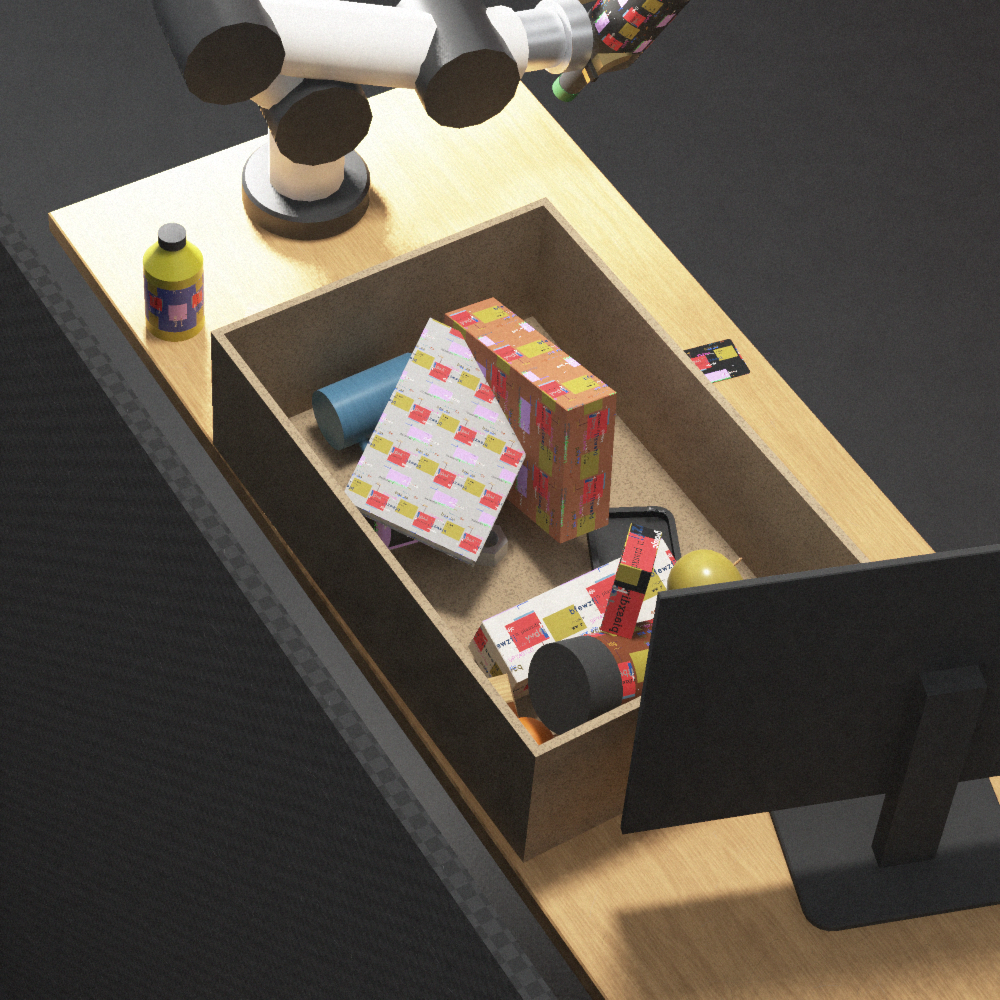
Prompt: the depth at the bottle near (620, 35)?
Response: 3.27 meters.

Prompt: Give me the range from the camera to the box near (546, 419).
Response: 2.89 meters.

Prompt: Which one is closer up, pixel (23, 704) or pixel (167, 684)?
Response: Pixel (167, 684).

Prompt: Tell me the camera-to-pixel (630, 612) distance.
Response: 2.77 meters.

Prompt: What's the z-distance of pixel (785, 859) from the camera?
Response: 2.79 meters.

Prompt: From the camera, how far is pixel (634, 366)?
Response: 3.07 meters.

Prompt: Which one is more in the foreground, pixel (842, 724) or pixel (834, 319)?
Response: Pixel (842, 724).

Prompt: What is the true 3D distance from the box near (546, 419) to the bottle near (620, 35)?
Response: 0.58 meters.

